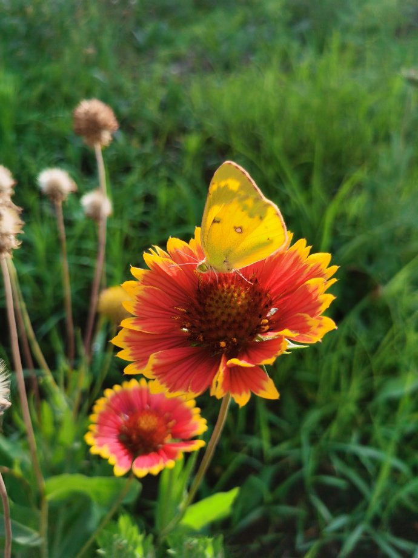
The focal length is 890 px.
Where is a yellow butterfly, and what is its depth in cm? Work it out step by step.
Pixel: (238, 222)
Edges: (235, 163), (238, 268)
Apparent span = √((238 - 235)² + (268 - 163)²) = 105 px
Actual span ≈ 3.1 cm
Depth = focal length · actual span / apparent span = 890 · 3.1 / 105 = 26.3 cm
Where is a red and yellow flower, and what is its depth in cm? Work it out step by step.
Pixel: (221, 319)
Edges: (114, 341), (334, 297)
Apparent span = √((334 - 114)² + (341 - 297)²) = 224 px
Actual span ≈ 6.4 cm
Depth = focal length · actual span / apparent span = 890 · 6.4 / 224 = 25.4 cm
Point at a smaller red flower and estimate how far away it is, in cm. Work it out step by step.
Pixel: (142, 428)
Edges: (89, 428), (206, 428)
Apparent span = 206 - 89 = 117 px
Actual span ≈ 3.8 cm
Depth = focal length · actual span / apparent span = 890 · 3.8 / 117 = 28.9 cm
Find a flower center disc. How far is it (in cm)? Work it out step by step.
Pixel: (226, 313)
Edges: (183, 330), (269, 296)
Apparent span = √((269 - 183)² + (330 - 296)²) = 92 px
Actual span ≈ 2.7 cm
Depth = focal length · actual span / apparent span = 890 · 2.7 / 92 = 26.1 cm
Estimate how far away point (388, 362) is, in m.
0.405
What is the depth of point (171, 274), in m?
0.263
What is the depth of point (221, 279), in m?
0.271
